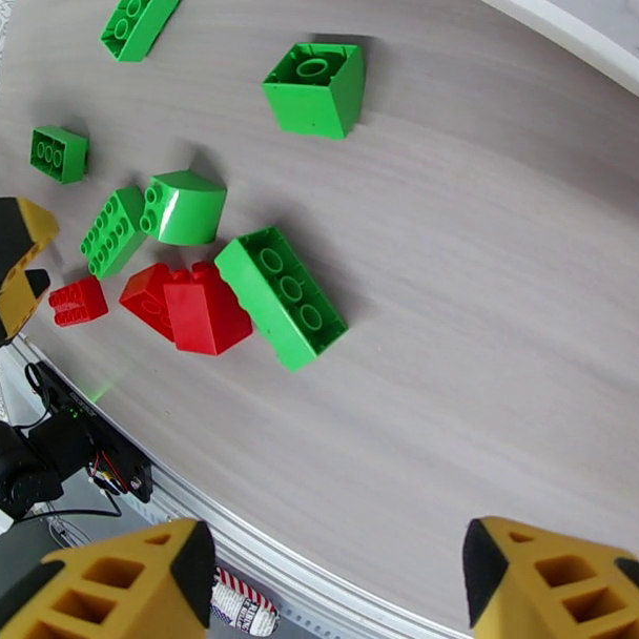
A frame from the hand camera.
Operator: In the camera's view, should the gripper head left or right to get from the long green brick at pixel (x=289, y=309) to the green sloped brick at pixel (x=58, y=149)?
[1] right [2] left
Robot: 2
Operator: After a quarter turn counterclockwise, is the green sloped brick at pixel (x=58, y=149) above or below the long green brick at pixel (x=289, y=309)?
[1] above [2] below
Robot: 2
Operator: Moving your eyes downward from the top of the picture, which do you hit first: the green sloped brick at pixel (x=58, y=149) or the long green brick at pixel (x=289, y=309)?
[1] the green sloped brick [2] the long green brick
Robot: 1
